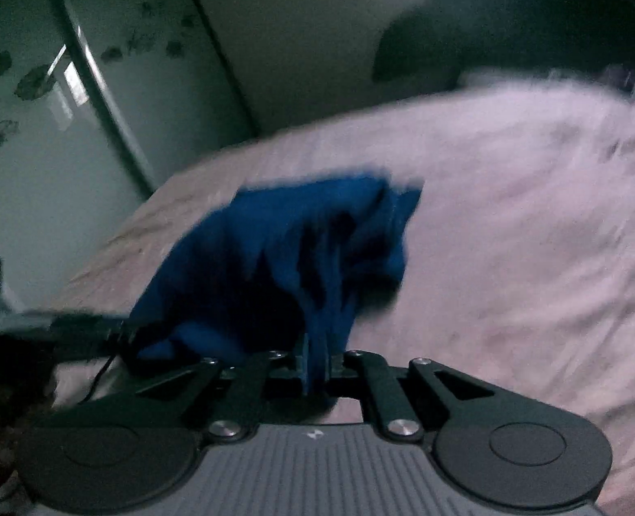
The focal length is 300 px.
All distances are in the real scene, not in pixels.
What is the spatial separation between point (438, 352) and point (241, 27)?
1.815m

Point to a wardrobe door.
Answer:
[53, 137]

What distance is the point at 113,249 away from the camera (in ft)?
1.794

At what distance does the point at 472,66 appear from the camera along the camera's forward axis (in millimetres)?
1119

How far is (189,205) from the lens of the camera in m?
0.568

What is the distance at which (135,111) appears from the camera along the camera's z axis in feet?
3.457

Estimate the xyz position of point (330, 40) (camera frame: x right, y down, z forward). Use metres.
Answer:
(0.058, -1.082, 1.246)

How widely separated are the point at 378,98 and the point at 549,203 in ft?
4.455

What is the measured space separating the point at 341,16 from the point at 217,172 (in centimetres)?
113.8

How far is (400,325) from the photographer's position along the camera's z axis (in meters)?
0.189

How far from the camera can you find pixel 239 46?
1379 millimetres

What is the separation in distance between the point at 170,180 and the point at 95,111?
1.745 ft

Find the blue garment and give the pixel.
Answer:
[302,239]

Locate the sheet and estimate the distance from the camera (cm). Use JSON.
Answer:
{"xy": [501, 239], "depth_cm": 21.4}

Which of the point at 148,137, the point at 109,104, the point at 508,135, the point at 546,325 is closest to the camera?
the point at 546,325

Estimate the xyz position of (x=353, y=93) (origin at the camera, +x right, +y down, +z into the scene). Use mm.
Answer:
(179, -830, 1386)

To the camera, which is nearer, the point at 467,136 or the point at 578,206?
the point at 578,206

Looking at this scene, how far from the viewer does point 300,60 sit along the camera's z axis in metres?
1.347

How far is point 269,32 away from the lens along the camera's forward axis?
129.0cm

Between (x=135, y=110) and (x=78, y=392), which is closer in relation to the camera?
(x=78, y=392)
